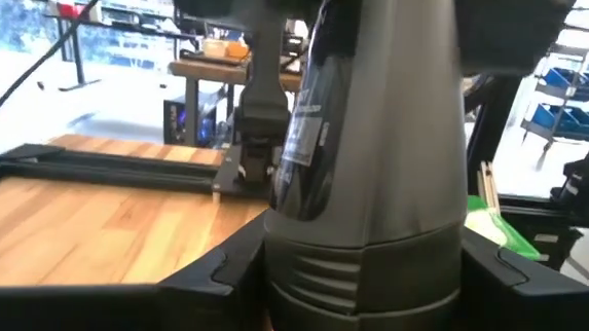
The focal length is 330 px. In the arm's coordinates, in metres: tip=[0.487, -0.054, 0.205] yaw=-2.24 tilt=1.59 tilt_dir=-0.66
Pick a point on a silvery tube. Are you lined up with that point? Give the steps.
Silvery tube: pixel (366, 179)
Where the gripper would land if lowered vertically: below the picture
Offset right in the picture ≈ -0.006 m
Offset up in the picture ≈ -0.039 m, after correcting for the viewing angle (in raw pixels, the point is above the landing spot)
Picture right, in the arm's axes = (cos(yaw), sin(yaw)) = (cos(-2.24), sin(-2.24)) = (-0.620, -0.784)
Picture up, in the arm's axes = (-sin(yaw), cos(yaw)) = (0.784, -0.620)
Move = offset right * picture right + offset up * picture up = -0.006 * (-0.620, -0.784) + (-0.039) * (0.784, -0.620) = (-0.027, 0.029) m
Goal = tip + move = (0.487, -0.054) + (-0.027, 0.029) = (0.460, -0.025) m
Distance to move = sqrt((-0.027)^2 + 0.029^2) = 0.040 m
Lined up (within 0.02 m)? 0.040 >= 0.02, so no
